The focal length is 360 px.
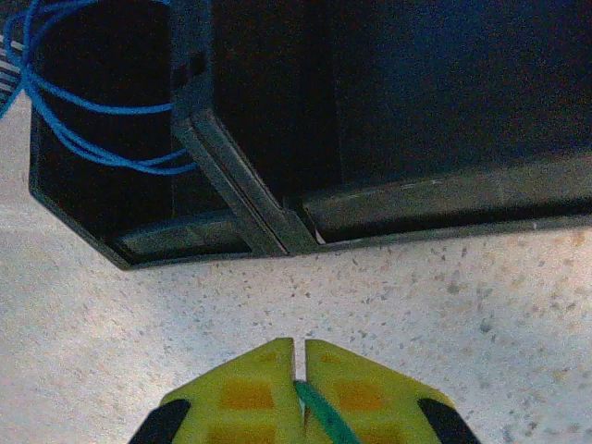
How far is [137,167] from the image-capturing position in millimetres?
162

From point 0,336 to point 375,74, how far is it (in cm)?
46.8

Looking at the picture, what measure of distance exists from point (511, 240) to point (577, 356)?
0.136ft

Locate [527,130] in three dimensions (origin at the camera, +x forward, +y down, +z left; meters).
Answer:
(0.124, -0.033, -0.080)

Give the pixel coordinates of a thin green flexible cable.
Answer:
[316, 413]

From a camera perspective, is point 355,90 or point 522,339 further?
point 355,90

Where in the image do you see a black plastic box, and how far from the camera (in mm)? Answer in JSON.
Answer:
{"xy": [388, 121], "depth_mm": 152}

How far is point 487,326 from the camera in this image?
0.130 meters

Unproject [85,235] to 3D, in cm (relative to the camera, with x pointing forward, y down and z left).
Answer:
(18.8, 0.5, 11.1)

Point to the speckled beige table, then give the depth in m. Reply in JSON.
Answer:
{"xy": [444, 296], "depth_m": 0.139}

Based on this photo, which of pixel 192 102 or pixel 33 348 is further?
pixel 33 348

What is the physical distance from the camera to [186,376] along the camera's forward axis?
0.219 meters

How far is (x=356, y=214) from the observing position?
11.8cm

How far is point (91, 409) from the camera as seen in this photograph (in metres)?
0.278

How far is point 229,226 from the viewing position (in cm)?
14.6

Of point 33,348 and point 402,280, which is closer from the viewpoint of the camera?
point 402,280

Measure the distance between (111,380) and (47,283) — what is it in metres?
0.134

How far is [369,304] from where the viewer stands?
156mm

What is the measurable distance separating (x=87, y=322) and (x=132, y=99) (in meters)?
0.186

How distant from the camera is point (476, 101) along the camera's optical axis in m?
0.134
